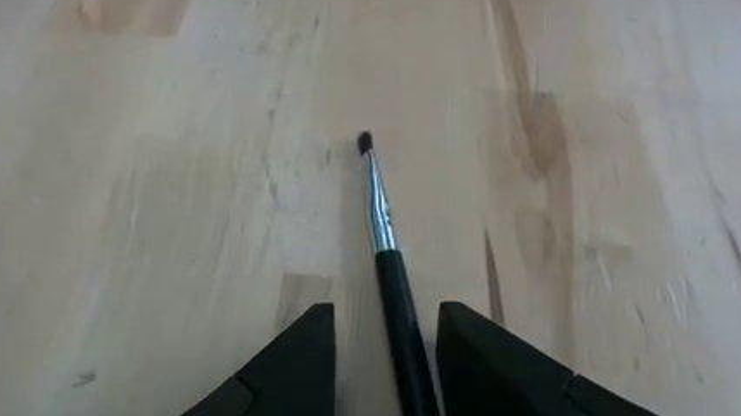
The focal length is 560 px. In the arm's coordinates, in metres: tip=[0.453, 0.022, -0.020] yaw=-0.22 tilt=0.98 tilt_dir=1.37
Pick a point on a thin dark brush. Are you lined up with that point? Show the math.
Thin dark brush: pixel (391, 285)
Going straight down, the gripper lands at: (399, 334)
Gap right in the picture ≈ -0.002 m
Gap up in the picture ≈ 0.007 m
Picture right, in the arm's axes = (cos(yaw), sin(yaw)) = (cos(-0.22), sin(-0.22)) = (0.976, -0.218)
Picture up, in the arm's axes = (-sin(yaw), cos(yaw)) = (0.218, 0.976)
Move = gap right * picture right + gap up * picture up = -0.002 * (0.976, -0.218) + 0.007 * (0.218, 0.976) = (0.000, 0.007) m
Target = tip + move = (0.453, 0.022) + (0.000, 0.007) = (0.453, 0.029) m
Length of the move = sqrt(0.000^2 + 0.007^2) = 0.007 m
Lined up (within 0.02 m)? 0.007 < 0.02, so yes
